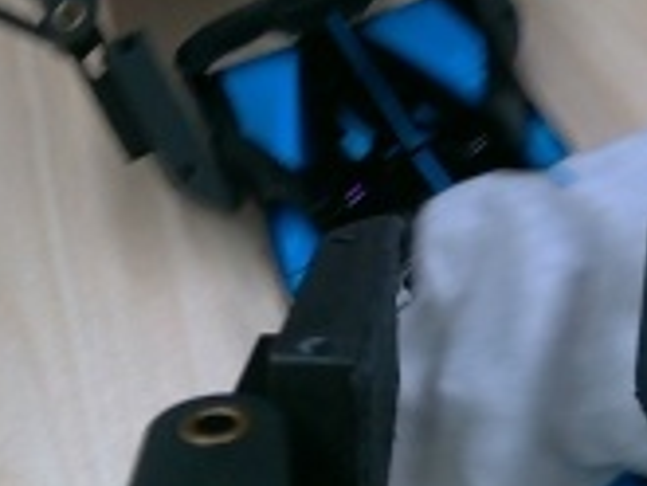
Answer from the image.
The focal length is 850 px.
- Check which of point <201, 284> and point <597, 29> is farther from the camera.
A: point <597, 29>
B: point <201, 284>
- A
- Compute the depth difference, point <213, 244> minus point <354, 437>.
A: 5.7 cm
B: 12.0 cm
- B
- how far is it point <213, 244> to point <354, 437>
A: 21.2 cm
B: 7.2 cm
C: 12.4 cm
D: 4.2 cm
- C
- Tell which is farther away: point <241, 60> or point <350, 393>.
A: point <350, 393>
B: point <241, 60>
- B
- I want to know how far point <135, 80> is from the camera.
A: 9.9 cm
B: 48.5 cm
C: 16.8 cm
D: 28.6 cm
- C
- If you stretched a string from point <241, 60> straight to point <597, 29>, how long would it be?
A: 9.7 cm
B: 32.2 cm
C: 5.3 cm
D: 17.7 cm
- A
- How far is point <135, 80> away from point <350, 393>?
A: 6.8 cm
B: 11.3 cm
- B
